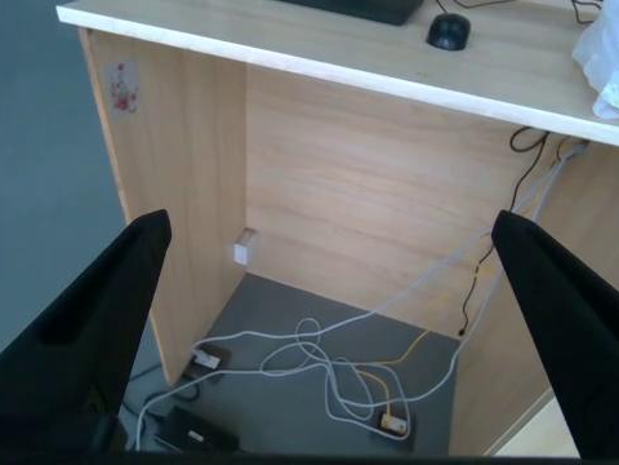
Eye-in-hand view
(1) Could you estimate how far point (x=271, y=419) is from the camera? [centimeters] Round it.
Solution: Around 108 cm.
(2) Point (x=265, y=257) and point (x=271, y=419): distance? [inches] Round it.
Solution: Around 19 in.
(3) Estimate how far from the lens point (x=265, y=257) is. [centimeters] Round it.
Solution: Around 133 cm.
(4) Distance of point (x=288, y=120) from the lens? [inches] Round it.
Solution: Around 40 in.
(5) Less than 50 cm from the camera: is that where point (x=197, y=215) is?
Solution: No.
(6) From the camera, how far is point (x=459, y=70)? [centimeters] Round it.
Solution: Around 48 cm.
